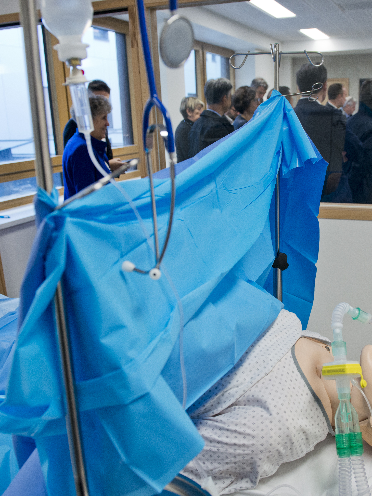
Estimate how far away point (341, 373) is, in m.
1.094
